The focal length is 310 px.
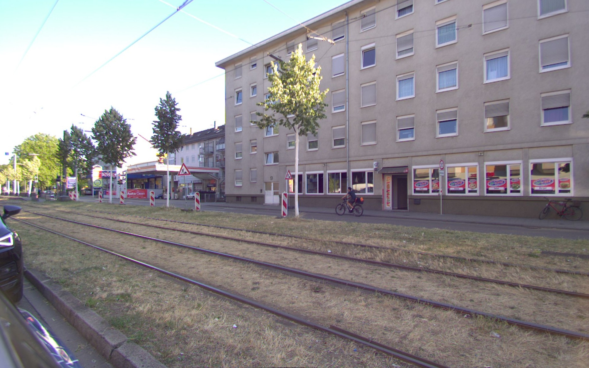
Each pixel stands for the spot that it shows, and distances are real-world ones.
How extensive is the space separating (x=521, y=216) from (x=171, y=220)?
58.7ft

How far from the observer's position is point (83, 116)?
17884 mm

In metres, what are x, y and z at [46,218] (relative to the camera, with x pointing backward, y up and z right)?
(-16.73, -1.87, -13.30)

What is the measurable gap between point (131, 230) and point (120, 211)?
1099 centimetres

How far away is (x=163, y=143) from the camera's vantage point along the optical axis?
19470 mm

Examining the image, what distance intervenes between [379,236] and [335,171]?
49.1 feet

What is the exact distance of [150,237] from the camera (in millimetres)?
9329

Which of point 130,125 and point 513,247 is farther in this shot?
point 130,125

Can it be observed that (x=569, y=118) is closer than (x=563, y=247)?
No

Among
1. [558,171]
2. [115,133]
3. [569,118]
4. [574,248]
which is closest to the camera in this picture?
[574,248]

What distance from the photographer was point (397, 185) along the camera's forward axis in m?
22.3

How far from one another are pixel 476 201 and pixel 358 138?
852 cm

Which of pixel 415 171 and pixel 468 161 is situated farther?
pixel 415 171

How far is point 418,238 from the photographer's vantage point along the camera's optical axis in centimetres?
837

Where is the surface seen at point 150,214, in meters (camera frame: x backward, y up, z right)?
(-18.51, -1.83, -8.45)

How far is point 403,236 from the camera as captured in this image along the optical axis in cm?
854

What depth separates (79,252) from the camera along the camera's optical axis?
6.90m

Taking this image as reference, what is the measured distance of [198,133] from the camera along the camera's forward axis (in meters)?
72.7

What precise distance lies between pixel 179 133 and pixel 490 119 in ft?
64.5

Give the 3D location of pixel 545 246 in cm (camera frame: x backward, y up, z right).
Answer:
(-689, -140, 576)

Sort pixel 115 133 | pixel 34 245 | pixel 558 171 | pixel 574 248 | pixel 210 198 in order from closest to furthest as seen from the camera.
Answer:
pixel 574 248
pixel 34 245
pixel 558 171
pixel 115 133
pixel 210 198

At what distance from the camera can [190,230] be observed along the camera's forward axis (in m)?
10.9

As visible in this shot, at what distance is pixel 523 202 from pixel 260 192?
1961 cm
